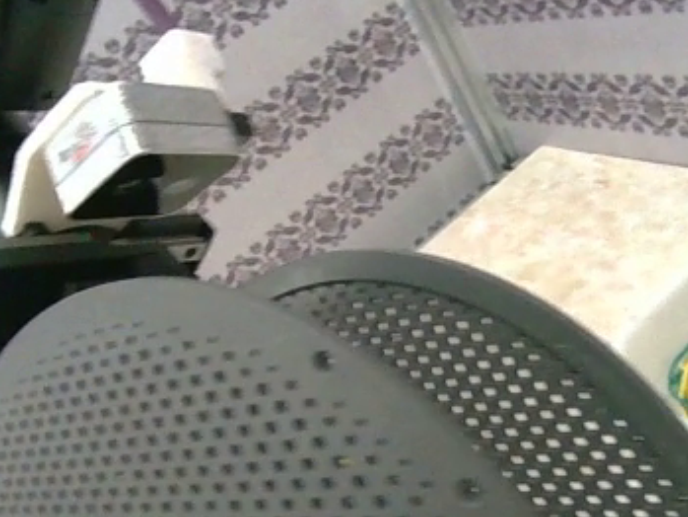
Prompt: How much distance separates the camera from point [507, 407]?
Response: 161 mm

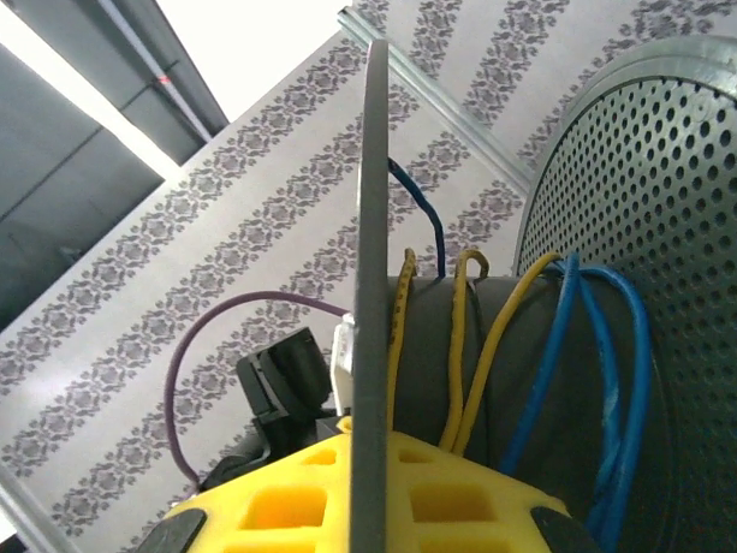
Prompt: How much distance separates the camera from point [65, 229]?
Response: 3379 mm

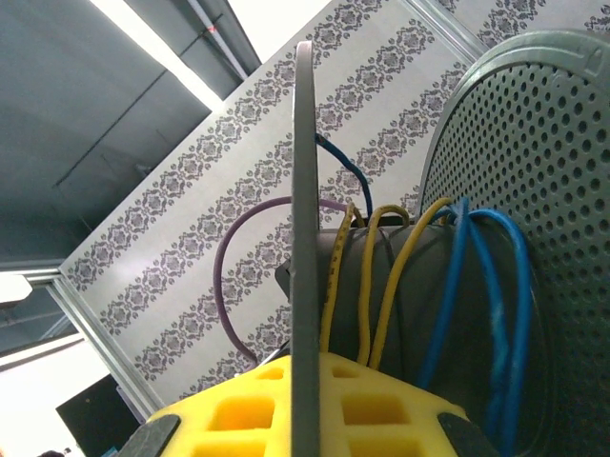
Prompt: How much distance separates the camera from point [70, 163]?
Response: 3121 mm

